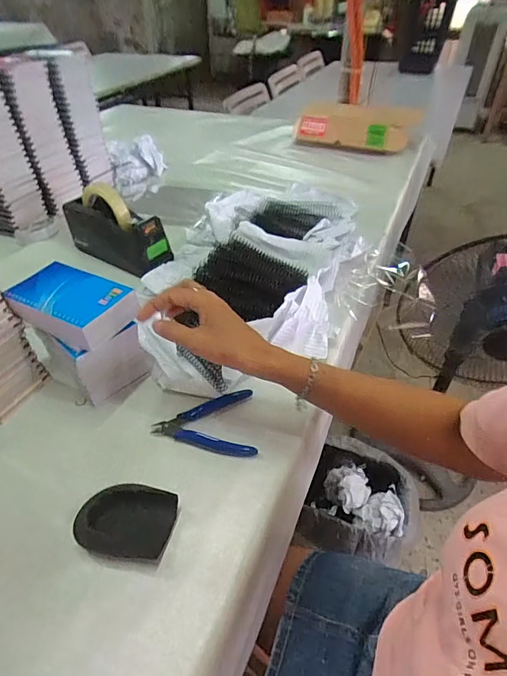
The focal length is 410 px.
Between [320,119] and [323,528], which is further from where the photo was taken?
[320,119]

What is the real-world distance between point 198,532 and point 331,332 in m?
0.30

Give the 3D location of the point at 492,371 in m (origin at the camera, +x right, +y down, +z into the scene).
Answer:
(0.525, 0.073, 0.897)

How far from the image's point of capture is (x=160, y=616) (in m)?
0.34

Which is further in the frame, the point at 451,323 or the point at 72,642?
the point at 451,323

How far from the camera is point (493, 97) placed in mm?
2256

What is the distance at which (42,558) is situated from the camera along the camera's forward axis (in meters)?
0.38

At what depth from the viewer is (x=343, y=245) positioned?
69.3 centimetres

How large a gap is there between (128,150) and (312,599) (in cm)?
97.3

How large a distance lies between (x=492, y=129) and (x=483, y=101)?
0.541 ft

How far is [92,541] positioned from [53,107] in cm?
78.5

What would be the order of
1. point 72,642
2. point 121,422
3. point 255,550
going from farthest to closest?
point 121,422 > point 255,550 > point 72,642

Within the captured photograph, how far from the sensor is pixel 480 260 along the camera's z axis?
2.780 ft

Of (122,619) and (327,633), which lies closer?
(122,619)

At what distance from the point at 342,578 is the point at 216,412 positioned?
266mm

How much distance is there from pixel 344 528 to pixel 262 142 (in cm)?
99.9

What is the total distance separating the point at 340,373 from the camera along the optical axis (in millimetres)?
406

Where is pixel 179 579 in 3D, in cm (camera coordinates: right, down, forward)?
(-6.6, 21.3, 36.0)

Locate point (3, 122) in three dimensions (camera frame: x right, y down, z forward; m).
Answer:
(-0.439, -0.378, 0.716)

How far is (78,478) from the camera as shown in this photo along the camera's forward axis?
0.43 m

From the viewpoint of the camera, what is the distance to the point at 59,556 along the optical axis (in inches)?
14.94

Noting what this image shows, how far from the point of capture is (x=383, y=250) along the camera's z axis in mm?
696

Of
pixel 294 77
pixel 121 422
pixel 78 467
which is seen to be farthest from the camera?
pixel 294 77
